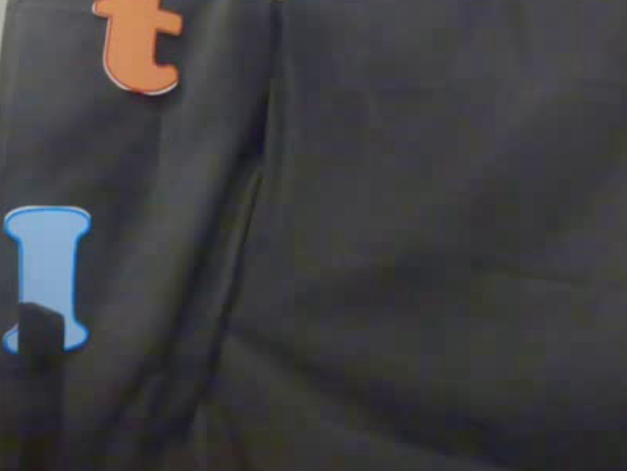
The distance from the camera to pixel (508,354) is 68.6 cm.
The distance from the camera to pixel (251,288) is 98.1 cm.
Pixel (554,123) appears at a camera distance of 68.5 cm.
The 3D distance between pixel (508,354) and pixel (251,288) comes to 50.8 cm.
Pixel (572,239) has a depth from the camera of 65.9 cm.
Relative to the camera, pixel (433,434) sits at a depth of 72.7 cm.
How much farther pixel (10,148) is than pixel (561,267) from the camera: 10.6 cm.
